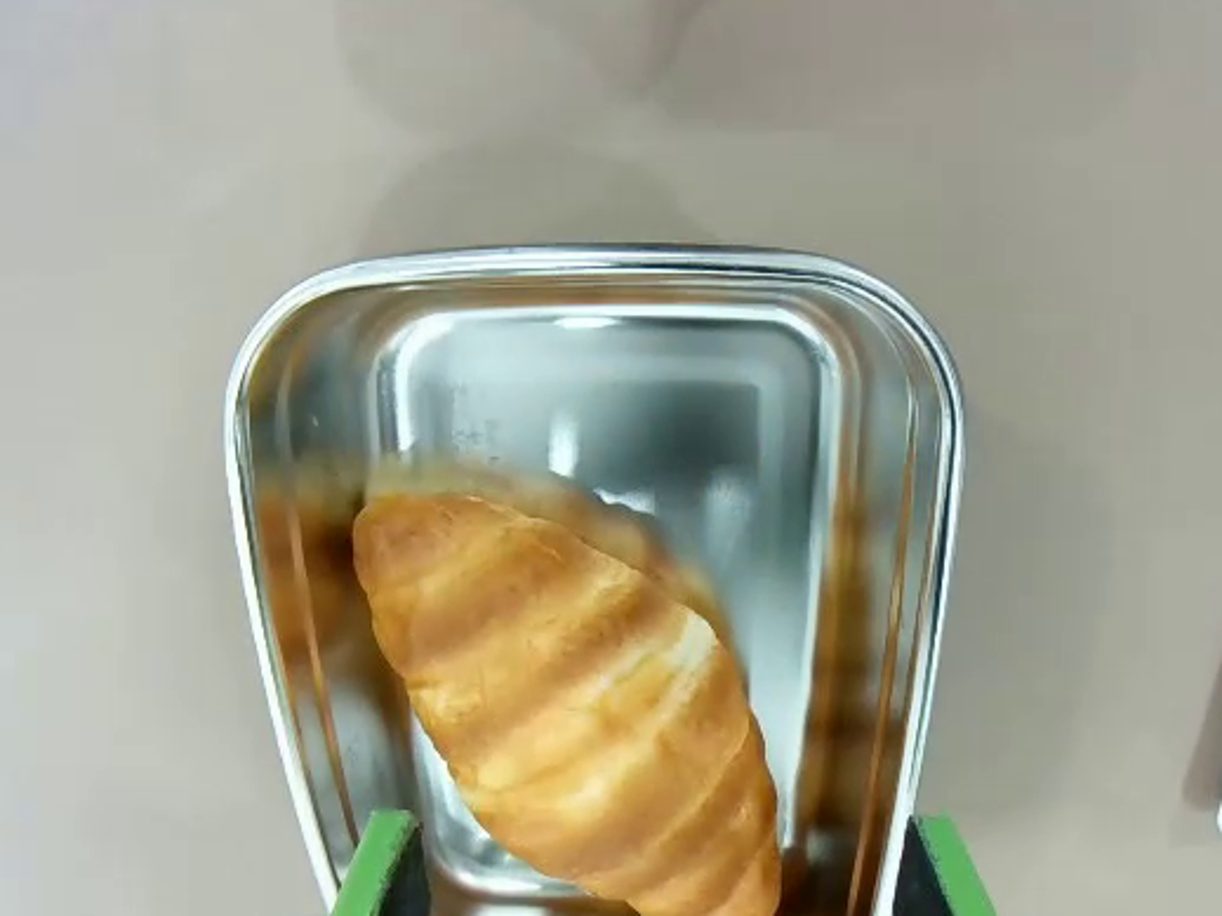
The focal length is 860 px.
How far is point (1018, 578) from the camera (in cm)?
20.7
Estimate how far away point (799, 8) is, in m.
0.155
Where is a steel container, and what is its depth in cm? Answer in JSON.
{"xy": [938, 446], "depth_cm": 13.5}
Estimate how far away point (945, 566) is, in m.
0.141
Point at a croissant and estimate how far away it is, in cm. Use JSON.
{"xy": [573, 707], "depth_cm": 17.4}
